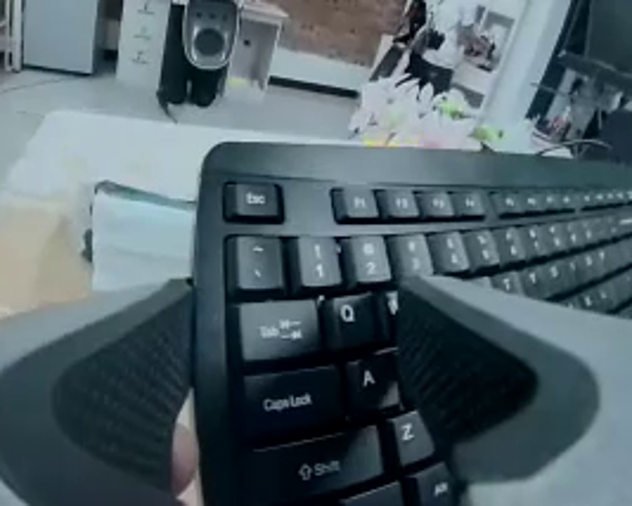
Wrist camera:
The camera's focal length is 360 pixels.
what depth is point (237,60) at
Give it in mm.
Close to 2711 millimeters.
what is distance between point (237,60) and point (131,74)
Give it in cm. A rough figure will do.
Close to 95 centimeters.
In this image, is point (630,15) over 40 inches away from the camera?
yes
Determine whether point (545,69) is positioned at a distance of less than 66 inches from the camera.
no
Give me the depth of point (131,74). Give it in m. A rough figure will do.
Maybe 2.20 meters.
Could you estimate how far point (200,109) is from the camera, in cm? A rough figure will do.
I'd estimate 229 centimeters.
